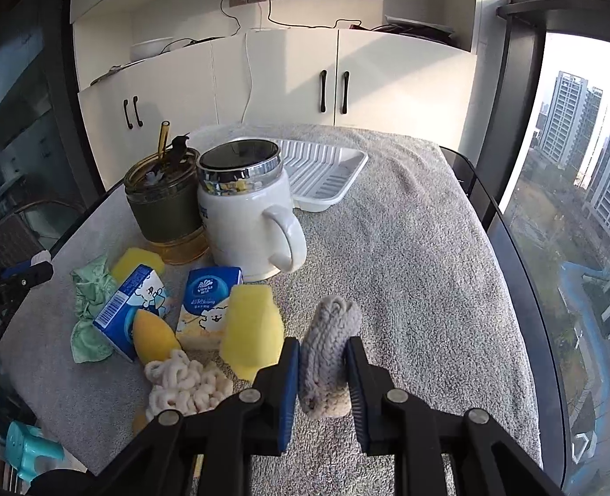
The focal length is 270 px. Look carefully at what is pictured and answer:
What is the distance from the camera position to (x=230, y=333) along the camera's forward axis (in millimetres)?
153

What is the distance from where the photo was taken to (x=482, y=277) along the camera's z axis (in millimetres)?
264

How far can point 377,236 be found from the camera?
31.9 centimetres

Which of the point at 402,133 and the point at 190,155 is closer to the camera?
the point at 190,155

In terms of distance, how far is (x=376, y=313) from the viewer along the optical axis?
23.5 cm

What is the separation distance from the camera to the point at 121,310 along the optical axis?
17.9 cm

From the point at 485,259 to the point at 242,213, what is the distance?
0.288 meters

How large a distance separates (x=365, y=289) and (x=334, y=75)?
655 millimetres

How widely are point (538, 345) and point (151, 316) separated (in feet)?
1.235

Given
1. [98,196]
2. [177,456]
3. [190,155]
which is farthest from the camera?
[98,196]

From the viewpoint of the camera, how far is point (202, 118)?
2.631 feet

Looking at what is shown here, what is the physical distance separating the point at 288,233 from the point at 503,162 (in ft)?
2.427

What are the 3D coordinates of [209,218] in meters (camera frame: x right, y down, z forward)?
(-0.083, -0.026, 0.223)

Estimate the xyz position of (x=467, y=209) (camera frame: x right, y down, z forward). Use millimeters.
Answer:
(254, -66, 369)

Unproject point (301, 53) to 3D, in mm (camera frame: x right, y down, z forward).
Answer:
(-18, -549, 619)

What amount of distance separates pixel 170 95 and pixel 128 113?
0.775 ft

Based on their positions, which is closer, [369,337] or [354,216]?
[369,337]

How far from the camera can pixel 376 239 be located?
0.314 meters

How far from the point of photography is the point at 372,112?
695mm

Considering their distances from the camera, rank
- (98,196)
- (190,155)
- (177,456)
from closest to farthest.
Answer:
(177,456) → (190,155) → (98,196)

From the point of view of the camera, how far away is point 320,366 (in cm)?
10.7

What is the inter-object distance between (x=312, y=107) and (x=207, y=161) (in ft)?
2.054

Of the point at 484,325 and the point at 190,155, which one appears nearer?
the point at 484,325
